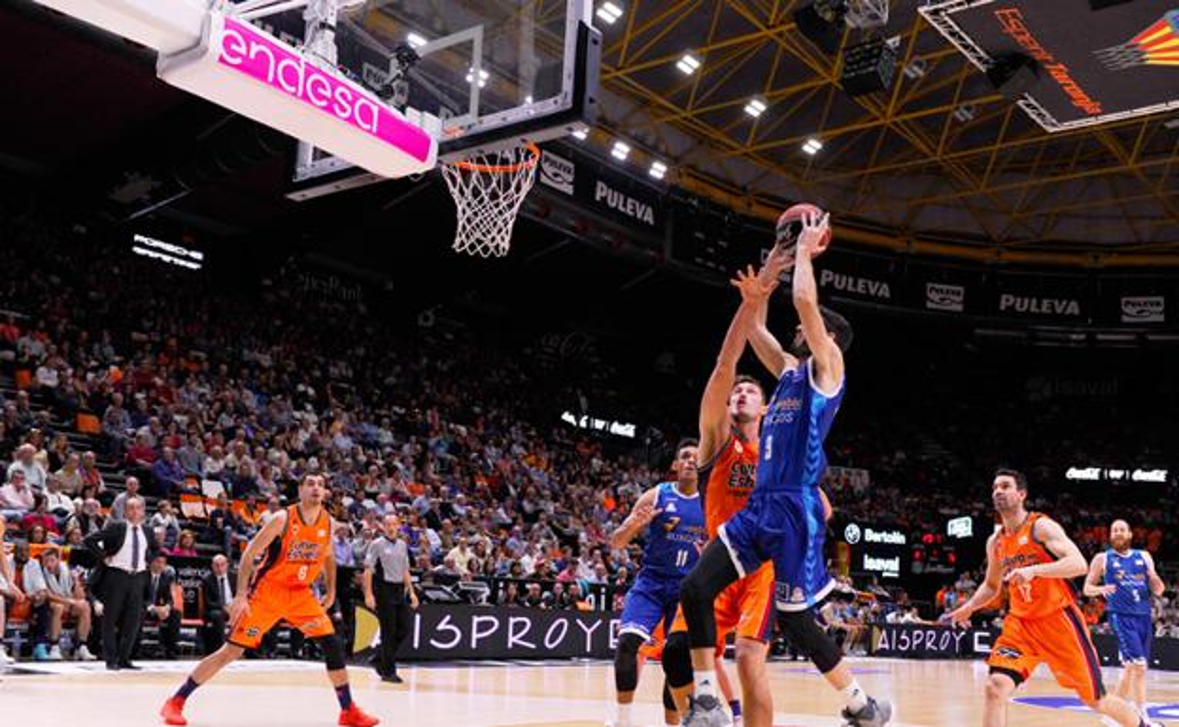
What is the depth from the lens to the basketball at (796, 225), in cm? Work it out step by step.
Edge pixels: (775, 229), (831, 229)
Actual size across the view ≈ 25.8 cm
Size in the image = 831 − 775 = 56 px
Focal length ≈ 1180 px
Distance = focal length × actual size ÷ size in the image = 1180 × 25.8 ÷ 56 = 543.6 cm
